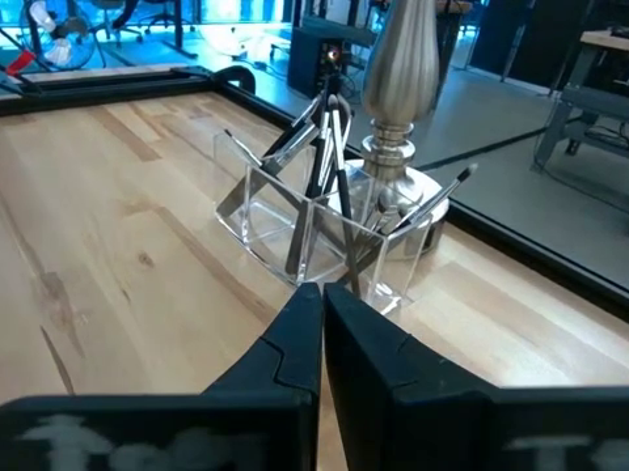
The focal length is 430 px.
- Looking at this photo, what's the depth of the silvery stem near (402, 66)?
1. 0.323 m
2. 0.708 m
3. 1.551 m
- 1
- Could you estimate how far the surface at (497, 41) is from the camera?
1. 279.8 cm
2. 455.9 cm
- 2
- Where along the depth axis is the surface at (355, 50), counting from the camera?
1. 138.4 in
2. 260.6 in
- 1
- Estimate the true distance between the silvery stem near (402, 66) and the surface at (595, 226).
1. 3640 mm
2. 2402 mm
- 2
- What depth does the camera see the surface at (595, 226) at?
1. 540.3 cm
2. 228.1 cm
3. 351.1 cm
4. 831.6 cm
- 2
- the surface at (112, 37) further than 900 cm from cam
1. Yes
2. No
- 2
